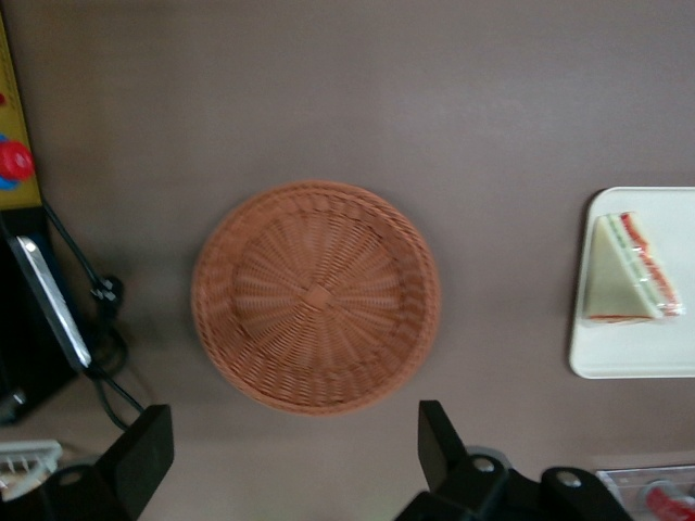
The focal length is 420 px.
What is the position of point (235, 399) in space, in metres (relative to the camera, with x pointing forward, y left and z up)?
(0.585, 0.161, -0.186)

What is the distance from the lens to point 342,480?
0.620 metres

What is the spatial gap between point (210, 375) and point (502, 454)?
0.437 metres

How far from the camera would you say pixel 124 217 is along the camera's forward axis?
0.523 meters

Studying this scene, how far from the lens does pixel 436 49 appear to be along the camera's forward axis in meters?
0.492

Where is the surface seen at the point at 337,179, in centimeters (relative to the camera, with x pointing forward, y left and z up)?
(52.1, 1.7, 10.7)

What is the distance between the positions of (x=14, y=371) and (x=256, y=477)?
34.0 cm

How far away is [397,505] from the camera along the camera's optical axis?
0.631 meters

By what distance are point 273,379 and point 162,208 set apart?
25.7 centimetres

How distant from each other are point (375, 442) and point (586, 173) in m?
0.463

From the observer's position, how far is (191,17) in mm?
477

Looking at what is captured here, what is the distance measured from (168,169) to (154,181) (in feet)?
0.077

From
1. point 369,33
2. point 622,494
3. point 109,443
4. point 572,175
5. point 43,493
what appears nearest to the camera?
point 43,493

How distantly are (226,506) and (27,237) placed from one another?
17.94 inches

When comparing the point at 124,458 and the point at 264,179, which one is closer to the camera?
the point at 124,458

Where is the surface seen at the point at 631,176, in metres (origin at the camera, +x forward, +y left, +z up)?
(0.534, -0.358, 0.115)

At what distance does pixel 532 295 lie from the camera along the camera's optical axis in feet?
1.857

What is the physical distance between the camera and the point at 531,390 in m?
0.596

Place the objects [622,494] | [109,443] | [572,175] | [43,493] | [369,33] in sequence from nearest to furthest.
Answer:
[43,493], [369,33], [572,175], [109,443], [622,494]

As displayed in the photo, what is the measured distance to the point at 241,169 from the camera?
0.514 meters

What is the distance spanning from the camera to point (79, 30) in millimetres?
476

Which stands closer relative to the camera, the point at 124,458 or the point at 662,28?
the point at 124,458

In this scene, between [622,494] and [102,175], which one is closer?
[102,175]
